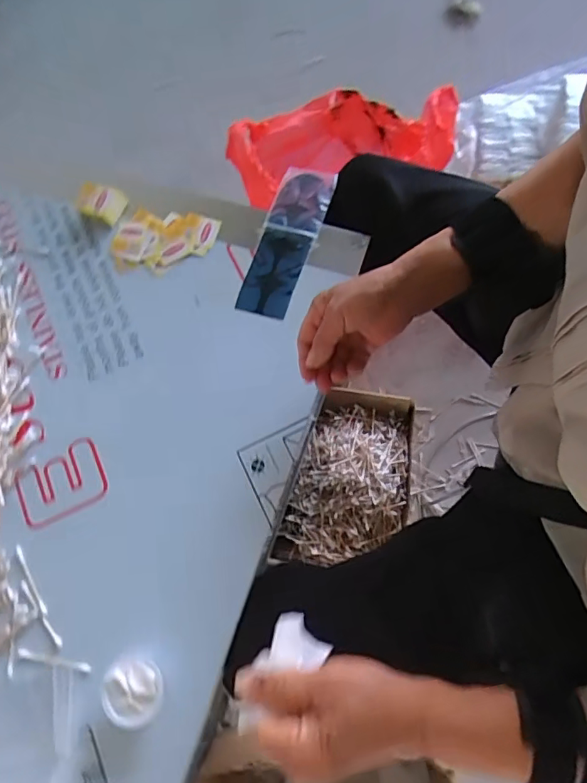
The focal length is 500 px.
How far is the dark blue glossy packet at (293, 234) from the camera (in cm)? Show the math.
Endpoints: (313, 171), (255, 314)
Real size ≈ 18.2 cm
Size in the image = √((313 - 255)² + (314 - 171)²) = 154 px
Depth = focal length · real size / size in the image = 500 · 18.2 / 154 = 59.1 cm
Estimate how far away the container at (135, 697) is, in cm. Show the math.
Endpoints: (132, 656), (132, 730)
Real size ≈ 6.7 cm
Size in the image = 730 - 656 = 74 px
Depth = focal length · real size / size in the image = 500 · 6.7 / 74 = 45.3 cm
